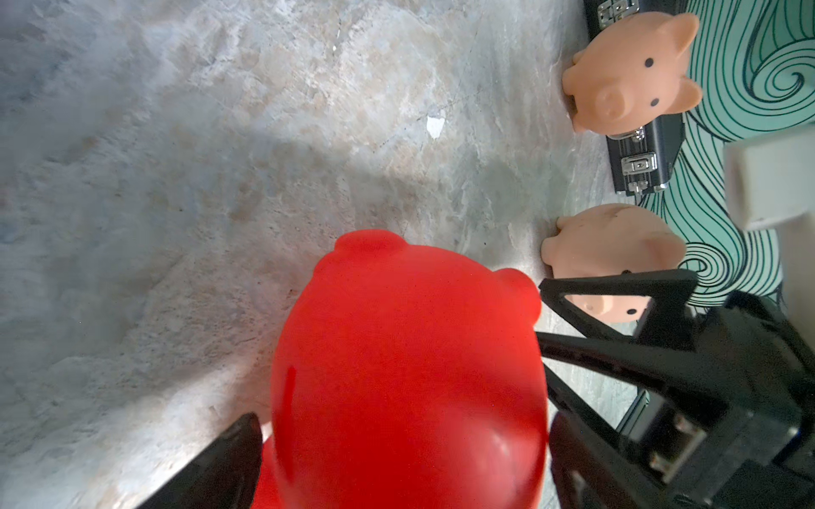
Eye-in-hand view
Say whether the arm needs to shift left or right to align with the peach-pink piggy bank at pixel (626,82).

The answer is right.

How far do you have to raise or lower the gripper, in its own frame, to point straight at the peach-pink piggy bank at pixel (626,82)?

Move the gripper 10.8 cm up.

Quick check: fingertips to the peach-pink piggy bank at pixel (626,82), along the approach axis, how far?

27.0 cm ahead.

